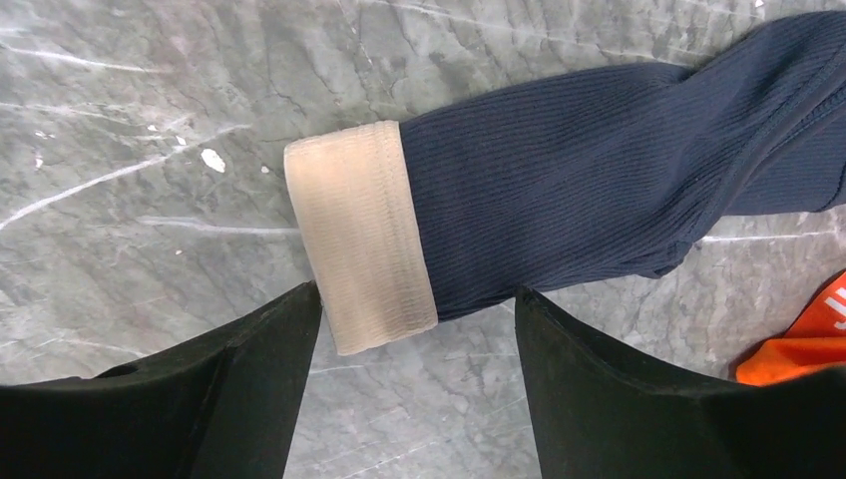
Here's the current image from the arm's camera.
For a two-finger grasp, how wide is the beige waistband seen at (344, 165)? (Unit: cm) Round it. Spell it out.

three centimetres

What does the beige waistband seen at (344, 165) measure lengthwise? (Unit: cm) Round it. Spell it out.

seven centimetres

Tell me the distance from the camera to the beige waistband seen at (344, 165). (Unit: cm) Round it. Spell it out.

thirteen centimetres

